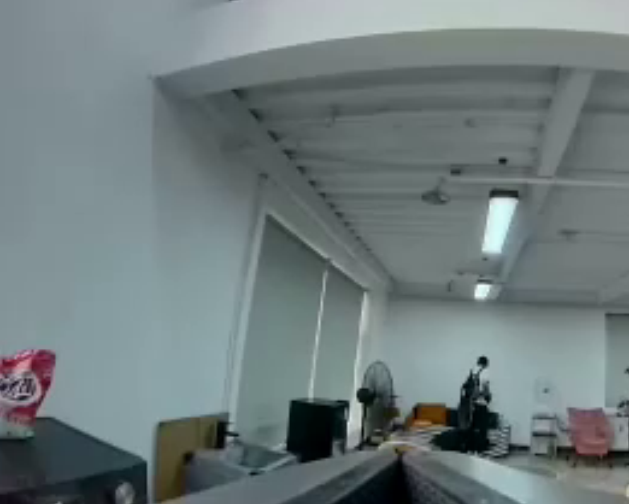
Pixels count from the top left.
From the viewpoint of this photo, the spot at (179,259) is 2.076 metres away.
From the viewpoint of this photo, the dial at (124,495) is 0.740 metres away.
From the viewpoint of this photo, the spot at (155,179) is 1.889 metres away.
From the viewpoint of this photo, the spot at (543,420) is 4.645 metres away.
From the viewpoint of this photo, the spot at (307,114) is 2.419 metres away.
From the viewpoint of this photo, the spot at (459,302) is 5.644 metres away.
